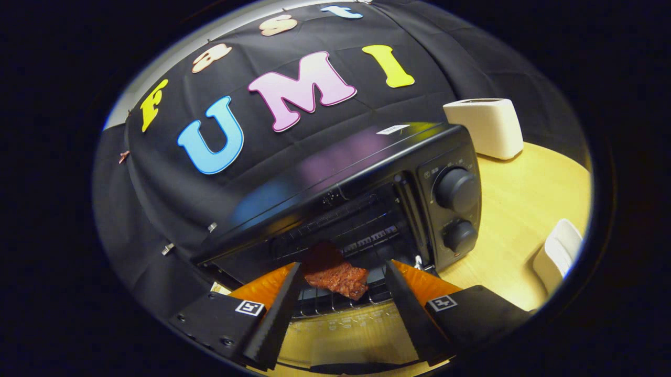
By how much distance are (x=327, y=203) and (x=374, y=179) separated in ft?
0.114

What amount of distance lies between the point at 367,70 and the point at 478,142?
533mm

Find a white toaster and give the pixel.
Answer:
[484,125]

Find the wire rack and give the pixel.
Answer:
(335, 303)

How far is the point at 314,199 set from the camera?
111 mm

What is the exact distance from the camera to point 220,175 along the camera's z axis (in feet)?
1.867

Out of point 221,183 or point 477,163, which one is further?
point 221,183

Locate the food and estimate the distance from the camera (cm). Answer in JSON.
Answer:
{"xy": [335, 275], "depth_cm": 15.7}

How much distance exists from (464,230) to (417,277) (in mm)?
68

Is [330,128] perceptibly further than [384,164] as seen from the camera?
Yes

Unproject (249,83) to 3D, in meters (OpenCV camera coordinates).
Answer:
(-0.359, -0.506, 0.459)

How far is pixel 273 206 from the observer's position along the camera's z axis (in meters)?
0.137

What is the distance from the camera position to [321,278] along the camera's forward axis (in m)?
0.161

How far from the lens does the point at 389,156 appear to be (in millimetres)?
103

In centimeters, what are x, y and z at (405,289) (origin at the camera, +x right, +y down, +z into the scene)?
(4.2, 6.9, 8.9)

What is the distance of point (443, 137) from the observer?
0.095m

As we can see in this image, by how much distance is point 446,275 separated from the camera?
17.0 cm

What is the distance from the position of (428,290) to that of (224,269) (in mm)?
222

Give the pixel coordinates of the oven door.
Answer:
(341, 326)

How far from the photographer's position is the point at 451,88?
0.570m

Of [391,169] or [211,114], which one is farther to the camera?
[211,114]
